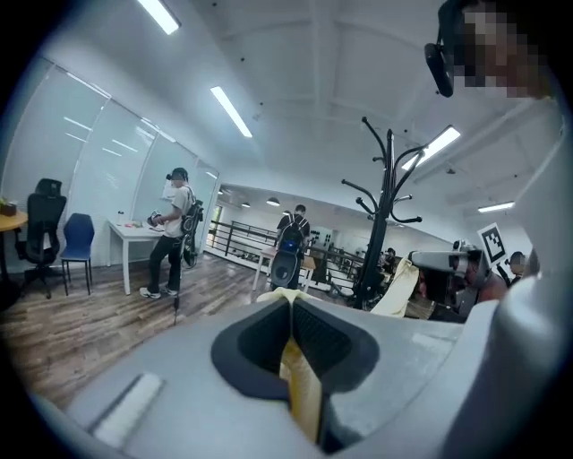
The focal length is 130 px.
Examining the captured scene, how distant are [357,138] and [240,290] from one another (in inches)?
157.37

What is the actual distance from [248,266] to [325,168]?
10.618ft

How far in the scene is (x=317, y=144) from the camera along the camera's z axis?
10.134ft

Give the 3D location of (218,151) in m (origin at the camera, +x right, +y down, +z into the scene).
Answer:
(-1.890, -2.129, 3.024)

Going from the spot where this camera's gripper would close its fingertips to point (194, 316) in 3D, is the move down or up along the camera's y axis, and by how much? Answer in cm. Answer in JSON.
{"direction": "down", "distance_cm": 91.3}

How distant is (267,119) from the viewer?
8.548 feet

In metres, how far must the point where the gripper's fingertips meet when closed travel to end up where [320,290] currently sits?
3.297

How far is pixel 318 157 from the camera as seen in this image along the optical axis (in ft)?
10.582

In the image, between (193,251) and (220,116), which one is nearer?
(193,251)

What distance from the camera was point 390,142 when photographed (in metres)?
0.433

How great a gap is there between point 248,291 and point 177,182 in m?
1.998

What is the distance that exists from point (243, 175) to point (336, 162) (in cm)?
252.6

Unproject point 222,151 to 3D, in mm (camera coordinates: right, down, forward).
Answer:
(-1849, -2193, 3140)

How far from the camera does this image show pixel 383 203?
1.382 feet

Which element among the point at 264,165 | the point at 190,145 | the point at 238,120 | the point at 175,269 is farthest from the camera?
the point at 264,165

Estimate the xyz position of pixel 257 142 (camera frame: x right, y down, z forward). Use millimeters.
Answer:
(-909, -2480, 3294)

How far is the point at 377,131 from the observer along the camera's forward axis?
2.145 meters

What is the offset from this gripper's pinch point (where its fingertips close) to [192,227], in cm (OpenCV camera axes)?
(-118.4, -11.0, 131.4)

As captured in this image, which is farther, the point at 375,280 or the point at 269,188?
the point at 269,188

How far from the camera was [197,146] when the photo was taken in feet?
7.685

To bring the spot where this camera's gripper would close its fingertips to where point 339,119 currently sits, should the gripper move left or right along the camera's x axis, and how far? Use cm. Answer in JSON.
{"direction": "right", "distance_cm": 101.5}

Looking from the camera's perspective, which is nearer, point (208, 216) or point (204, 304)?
point (204, 304)

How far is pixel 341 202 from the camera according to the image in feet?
10.272

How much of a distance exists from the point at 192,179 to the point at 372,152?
14.269 ft

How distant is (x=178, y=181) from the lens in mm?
1343

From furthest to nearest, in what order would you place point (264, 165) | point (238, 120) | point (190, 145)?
point (264, 165), point (190, 145), point (238, 120)

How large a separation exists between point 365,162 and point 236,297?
4208 millimetres
